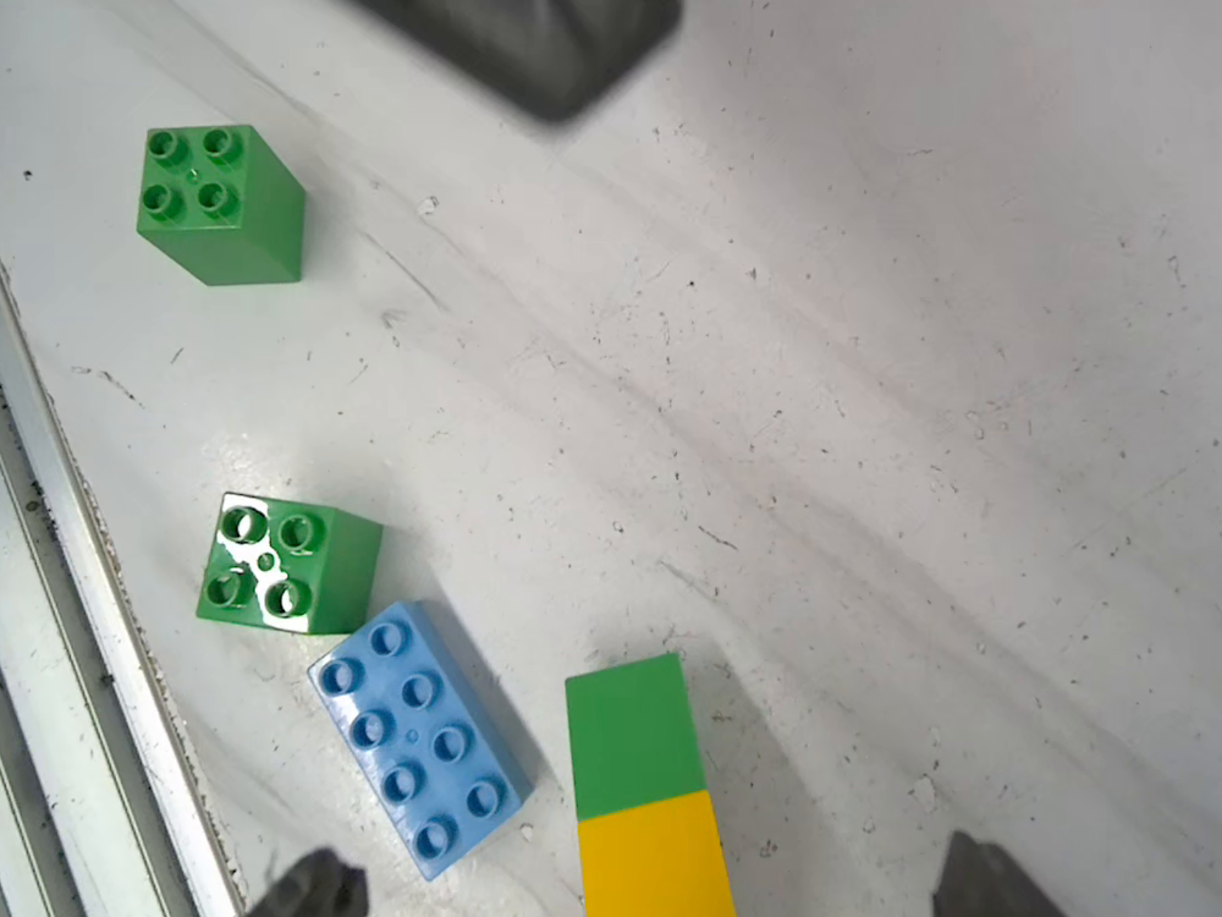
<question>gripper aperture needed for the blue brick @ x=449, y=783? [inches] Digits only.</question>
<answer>1.4</answer>
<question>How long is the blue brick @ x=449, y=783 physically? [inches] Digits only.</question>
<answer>2.4</answer>
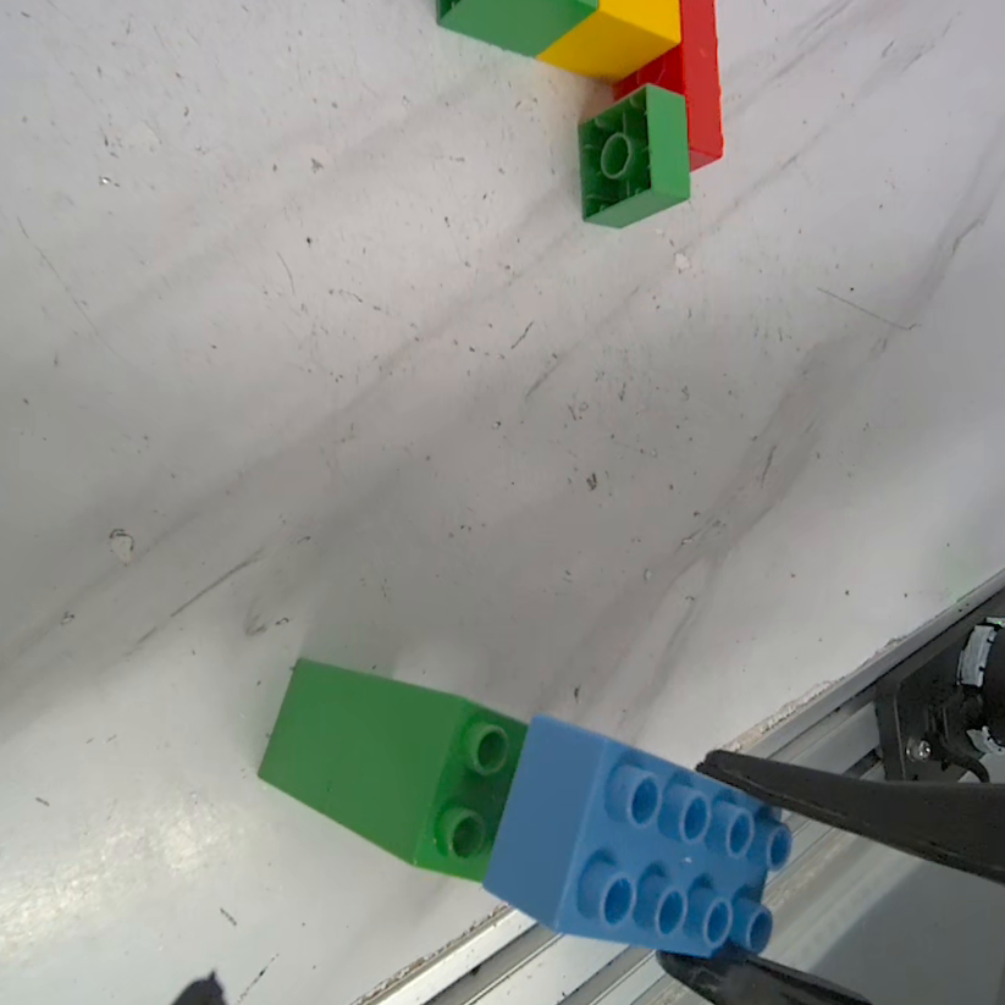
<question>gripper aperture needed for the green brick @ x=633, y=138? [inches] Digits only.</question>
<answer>1.5</answer>
